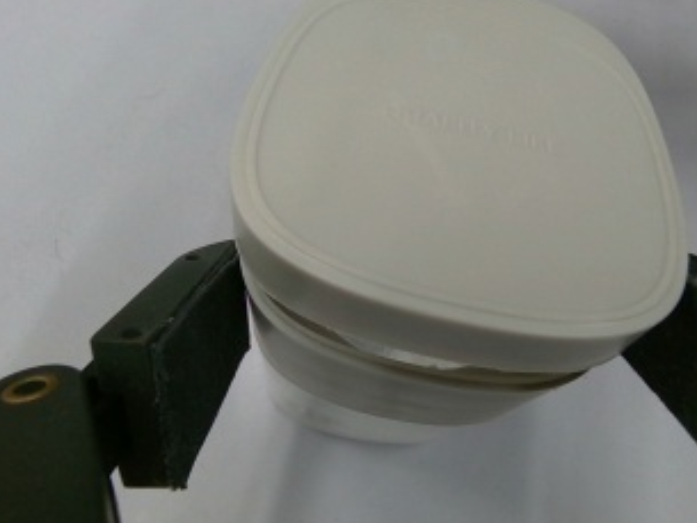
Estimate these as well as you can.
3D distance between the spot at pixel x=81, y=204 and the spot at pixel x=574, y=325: 198 mm
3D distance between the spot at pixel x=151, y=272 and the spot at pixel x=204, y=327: 125 mm
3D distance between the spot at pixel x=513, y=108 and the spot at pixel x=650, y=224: 29 mm
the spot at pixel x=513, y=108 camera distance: 82 mm
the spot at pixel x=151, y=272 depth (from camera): 195 mm
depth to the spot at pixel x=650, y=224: 73 mm
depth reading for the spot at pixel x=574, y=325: 65 mm
